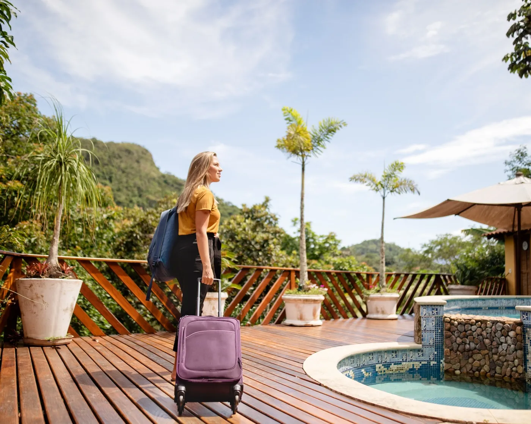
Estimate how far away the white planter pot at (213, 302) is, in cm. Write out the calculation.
Opposite edges: (201, 315), (227, 293)
Physical size ~ 40.7 cm
Size in the image = sqrt((227 - 201)**2 + (315 - 293)**2) = 34 px
Focal length ~ 410 px
Depth = focal length * physical size / size in the image = 410 * 40.7 / 34 = 490.8 cm
